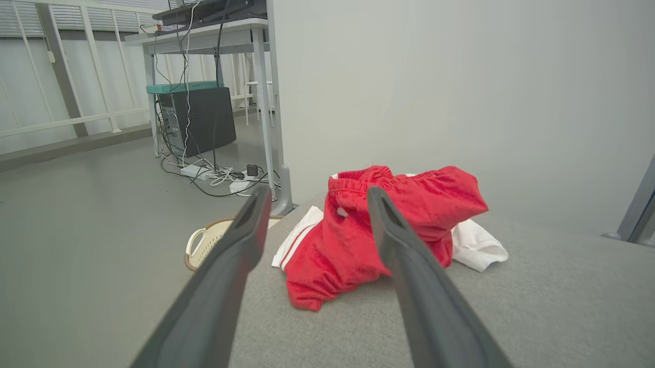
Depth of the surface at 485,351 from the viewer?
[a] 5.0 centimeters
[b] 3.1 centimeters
[a] 5.0 centimeters

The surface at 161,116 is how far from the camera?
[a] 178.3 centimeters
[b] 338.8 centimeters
[a] 178.3 centimeters

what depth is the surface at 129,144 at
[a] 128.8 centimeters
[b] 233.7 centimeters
[b] 233.7 centimeters

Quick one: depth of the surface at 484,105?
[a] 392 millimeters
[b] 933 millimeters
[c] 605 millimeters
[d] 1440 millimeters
[c] 605 millimeters

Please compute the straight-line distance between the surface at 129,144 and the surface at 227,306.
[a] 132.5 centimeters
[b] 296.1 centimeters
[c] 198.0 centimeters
[b] 296.1 centimeters

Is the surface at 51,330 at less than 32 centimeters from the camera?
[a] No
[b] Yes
[a] No

